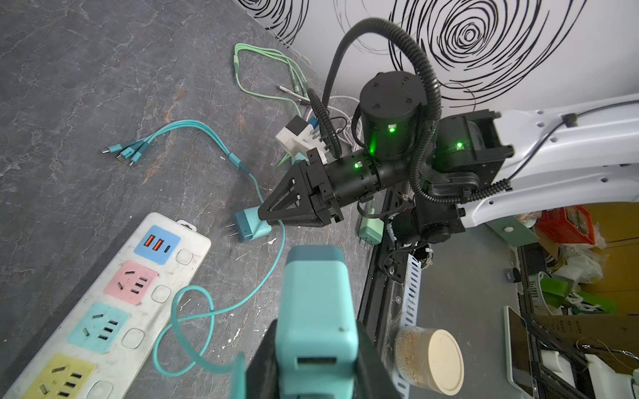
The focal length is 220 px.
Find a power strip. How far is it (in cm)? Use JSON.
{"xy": [87, 363], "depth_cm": 20.3}
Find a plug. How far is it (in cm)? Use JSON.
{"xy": [251, 227], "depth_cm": 31.8}
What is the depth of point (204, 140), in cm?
35.8
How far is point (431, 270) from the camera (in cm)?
50.3
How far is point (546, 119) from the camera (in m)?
0.22
